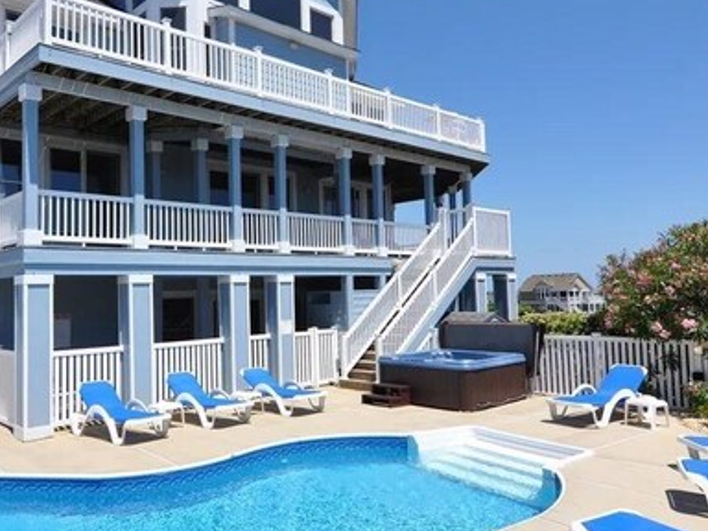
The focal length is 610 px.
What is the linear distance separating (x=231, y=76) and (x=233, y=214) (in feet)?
9.75

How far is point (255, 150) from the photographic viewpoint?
16.9m

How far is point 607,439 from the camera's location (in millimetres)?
9752

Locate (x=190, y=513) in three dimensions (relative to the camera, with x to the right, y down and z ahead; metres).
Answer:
(-1.93, 2.91, 7.07)

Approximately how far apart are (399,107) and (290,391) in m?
9.02

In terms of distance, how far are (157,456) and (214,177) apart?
1026 cm

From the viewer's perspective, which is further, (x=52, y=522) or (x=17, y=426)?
(x=17, y=426)

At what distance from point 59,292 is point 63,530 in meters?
8.01

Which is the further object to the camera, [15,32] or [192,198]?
[192,198]

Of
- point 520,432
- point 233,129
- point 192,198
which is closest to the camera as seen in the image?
point 520,432

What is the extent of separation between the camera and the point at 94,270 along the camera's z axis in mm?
10433

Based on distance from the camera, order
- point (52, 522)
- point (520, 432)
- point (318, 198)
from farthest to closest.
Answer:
point (318, 198), point (520, 432), point (52, 522)

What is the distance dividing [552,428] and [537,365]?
11.8 ft

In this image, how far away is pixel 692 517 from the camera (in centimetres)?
642

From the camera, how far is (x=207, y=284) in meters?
15.5

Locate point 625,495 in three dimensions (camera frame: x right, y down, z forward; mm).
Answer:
(2880, 2464, 7073)

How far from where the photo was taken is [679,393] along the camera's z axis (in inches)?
482

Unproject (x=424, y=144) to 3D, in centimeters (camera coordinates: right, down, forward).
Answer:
(194, -344, 1761)

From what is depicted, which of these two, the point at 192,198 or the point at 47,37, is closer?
the point at 47,37

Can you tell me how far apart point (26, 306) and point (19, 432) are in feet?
6.68

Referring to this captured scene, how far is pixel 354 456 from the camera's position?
958cm

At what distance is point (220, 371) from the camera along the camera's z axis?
12.6 meters

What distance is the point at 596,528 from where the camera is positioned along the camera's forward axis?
508 centimetres
